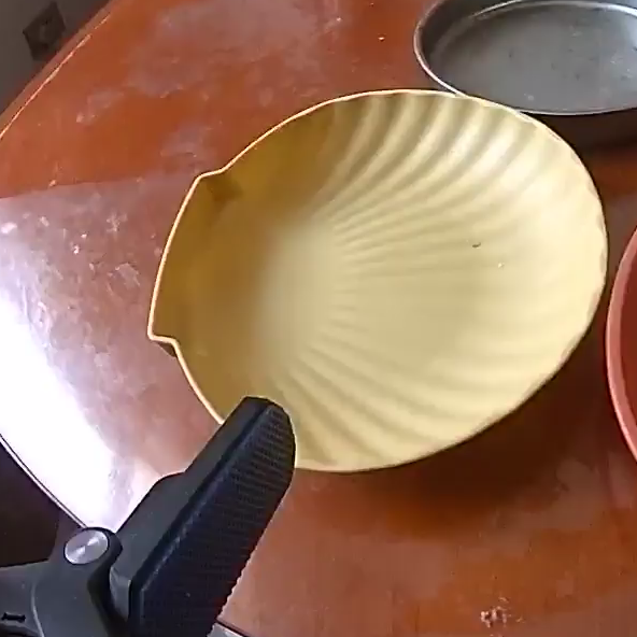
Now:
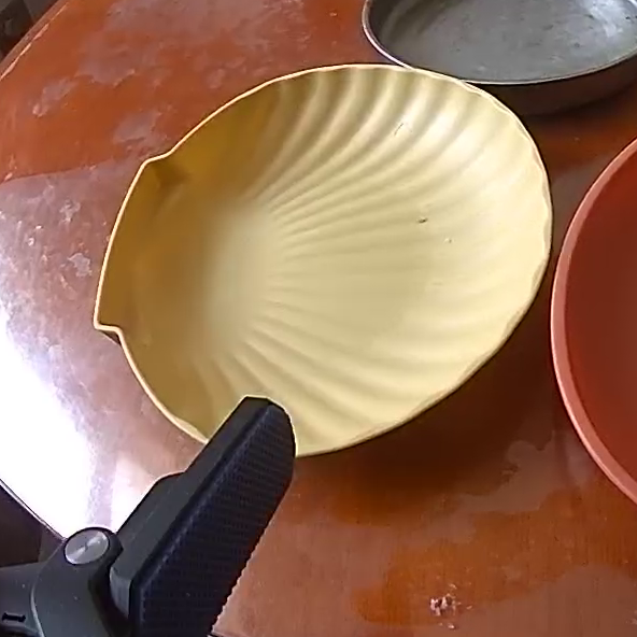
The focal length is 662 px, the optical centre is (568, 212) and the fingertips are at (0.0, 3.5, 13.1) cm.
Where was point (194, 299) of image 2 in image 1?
[249, 314]
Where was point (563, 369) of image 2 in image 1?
[619, 393]
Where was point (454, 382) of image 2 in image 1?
[513, 403]
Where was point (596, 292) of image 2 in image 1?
out of view
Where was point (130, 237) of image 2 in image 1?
[184, 250]
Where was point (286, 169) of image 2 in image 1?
[342, 189]
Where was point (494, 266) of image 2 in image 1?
[550, 292]
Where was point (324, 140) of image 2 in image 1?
[379, 162]
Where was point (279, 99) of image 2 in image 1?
[333, 120]
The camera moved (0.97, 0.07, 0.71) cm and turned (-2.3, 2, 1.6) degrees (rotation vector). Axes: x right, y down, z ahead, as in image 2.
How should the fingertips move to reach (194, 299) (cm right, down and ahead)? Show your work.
Match in image 1: (249, 314)
Lens distortion: too large to triangulate
Estimated depth ≈ 18.6 cm
Right of the camera ≈ -11.9 cm
Down from the camera ≈ 2.8 cm
Offset = (right, down, depth) - fingertips = (-11.9, 2.8, 18.6) - (0.0, 3.5, 13.1) = (-11.9, -0.7, 5.5) cm
Between the fingers? no
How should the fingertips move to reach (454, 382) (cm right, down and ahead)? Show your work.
Match in image 1: (513, 403)
Lens distortion: too large to triangulate
Estimated depth ≈ 14.9 cm
Right of the camera ≈ -2.7 cm
Down from the camera ≈ 4.0 cm
Offset = (right, down, depth) - fingertips = (-2.7, 4.0, 14.9) - (0.0, 3.5, 13.1) = (-2.7, 0.5, 1.8) cm
Between the fingers? no
